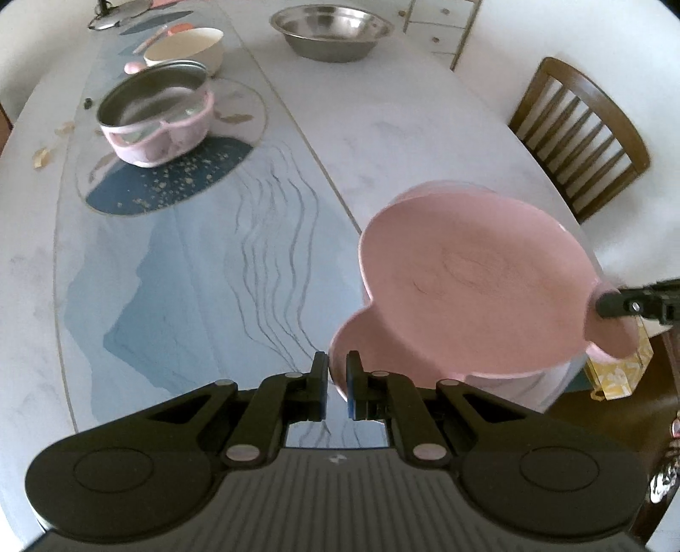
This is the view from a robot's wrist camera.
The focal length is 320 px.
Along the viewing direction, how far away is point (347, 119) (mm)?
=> 335
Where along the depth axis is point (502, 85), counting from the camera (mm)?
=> 916
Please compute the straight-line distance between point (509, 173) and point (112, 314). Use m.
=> 0.449
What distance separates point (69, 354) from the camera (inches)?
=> 7.7
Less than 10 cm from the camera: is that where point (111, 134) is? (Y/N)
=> N
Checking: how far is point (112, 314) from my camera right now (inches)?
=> 8.5
